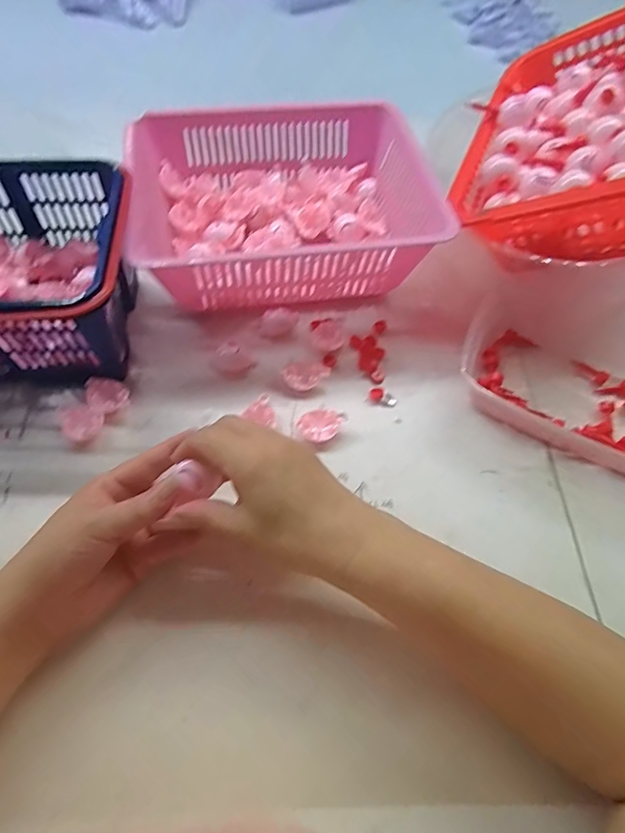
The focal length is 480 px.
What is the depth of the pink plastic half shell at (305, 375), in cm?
41.7
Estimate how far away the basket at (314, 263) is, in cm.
46.2
